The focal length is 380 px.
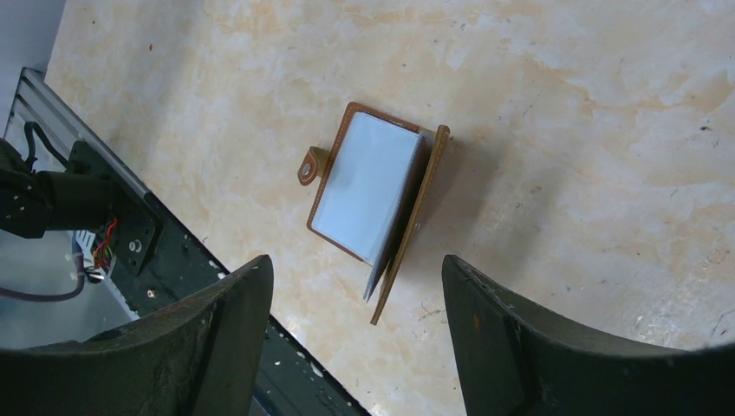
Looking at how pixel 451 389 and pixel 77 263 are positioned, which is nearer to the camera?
pixel 451 389

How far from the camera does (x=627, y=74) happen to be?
202 millimetres

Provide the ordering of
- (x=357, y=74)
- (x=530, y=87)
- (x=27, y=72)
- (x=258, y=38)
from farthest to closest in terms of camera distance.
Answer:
(x=27, y=72)
(x=258, y=38)
(x=357, y=74)
(x=530, y=87)

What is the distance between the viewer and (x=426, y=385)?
254mm

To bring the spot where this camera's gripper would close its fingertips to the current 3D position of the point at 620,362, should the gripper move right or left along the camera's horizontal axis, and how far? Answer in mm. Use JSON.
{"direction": "right", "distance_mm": 36}

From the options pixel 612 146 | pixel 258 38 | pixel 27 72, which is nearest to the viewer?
pixel 612 146

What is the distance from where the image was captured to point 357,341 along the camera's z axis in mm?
280

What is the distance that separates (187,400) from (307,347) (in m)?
0.238

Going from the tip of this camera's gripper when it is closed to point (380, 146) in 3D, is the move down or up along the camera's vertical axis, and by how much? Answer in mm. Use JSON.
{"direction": "up", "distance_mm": 65}

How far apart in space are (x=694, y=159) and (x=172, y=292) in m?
0.425

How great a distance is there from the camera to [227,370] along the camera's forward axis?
0.097 metres

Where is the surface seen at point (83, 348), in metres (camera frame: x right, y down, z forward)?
(-0.044, 0.021, 0.057)

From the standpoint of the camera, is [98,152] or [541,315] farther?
[98,152]

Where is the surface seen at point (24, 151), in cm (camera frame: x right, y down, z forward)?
(-51.2, -8.9, 55.2)

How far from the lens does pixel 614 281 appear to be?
0.667ft

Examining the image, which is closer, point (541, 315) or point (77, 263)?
point (541, 315)

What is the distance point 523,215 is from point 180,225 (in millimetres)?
326

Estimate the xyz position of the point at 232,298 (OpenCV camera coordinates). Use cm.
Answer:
(-3.6, 2.4, 10.0)

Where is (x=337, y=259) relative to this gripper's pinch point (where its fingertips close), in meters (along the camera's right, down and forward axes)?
(-0.019, 0.017, 0.140)

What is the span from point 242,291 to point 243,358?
0.81 inches

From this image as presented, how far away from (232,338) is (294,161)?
8.83 inches

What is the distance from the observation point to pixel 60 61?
20.03 inches

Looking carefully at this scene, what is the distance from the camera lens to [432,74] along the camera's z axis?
0.254 meters

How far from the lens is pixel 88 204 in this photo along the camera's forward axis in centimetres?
39.3

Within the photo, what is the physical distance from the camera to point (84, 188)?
39.3 centimetres

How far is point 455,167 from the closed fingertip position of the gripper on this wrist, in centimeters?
12.5

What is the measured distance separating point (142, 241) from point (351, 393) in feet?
0.892
